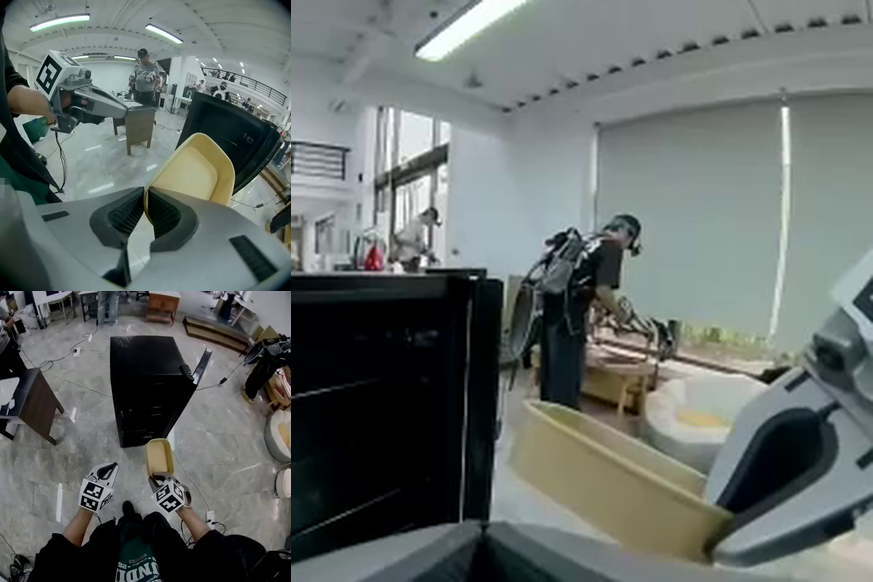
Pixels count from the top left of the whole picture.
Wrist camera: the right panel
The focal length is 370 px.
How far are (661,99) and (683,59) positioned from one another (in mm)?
397

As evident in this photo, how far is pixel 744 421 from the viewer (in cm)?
22.7

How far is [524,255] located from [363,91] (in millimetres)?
2358

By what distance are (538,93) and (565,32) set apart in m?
1.150

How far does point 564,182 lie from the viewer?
386.3cm

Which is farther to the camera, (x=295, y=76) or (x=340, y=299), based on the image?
(x=295, y=76)

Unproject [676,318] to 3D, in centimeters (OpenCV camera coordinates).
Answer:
(83.0, 23.6, 335.0)

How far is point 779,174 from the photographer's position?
2.816 meters

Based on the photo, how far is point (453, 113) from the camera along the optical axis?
3.645 meters

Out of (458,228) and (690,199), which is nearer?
(690,199)

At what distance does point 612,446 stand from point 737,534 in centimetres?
14.9

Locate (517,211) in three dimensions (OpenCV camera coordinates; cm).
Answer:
(-70.6, -91.7, 418.2)

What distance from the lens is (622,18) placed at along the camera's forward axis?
256.1 cm

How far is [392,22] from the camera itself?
6.995 ft

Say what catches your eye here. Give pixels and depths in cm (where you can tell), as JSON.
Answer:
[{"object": "container", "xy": [625, 480], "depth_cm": 19.8}, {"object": "black mini fridge", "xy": [333, 407]}]

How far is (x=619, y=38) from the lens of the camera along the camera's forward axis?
2809mm

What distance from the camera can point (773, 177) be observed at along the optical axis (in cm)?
284.3
